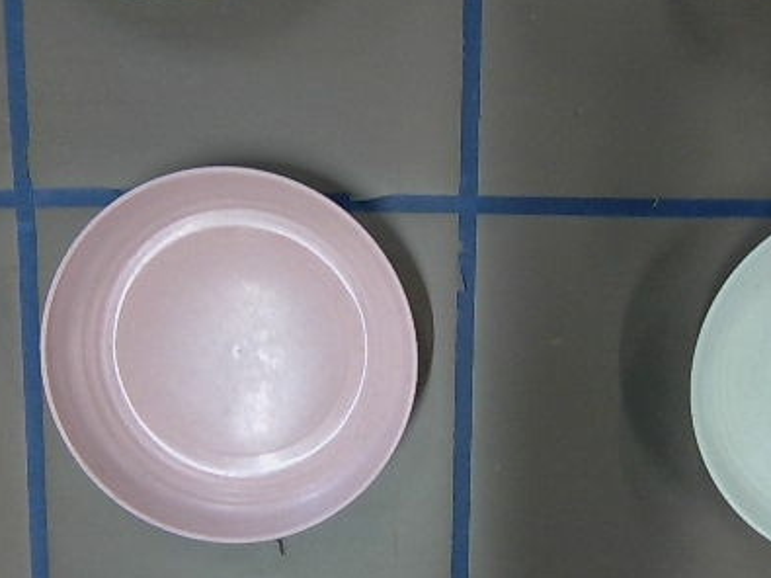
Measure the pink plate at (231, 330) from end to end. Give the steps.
True size ≈ 21.0 cm
Edges: (229, 168), (229, 541)
Size in pixels = 541 - 168 = 373 px
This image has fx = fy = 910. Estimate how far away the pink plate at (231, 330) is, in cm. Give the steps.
Distance = focal length * true size / size in pixels = 910 * 21.0 / 373 = 51.2 cm
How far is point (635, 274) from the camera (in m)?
0.504
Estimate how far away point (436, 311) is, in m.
0.508
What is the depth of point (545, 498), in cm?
52.0
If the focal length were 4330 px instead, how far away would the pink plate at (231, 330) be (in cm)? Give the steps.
Distance = focal length * true size / size in pixels = 4330 * 21.0 / 373 = 243.8 cm
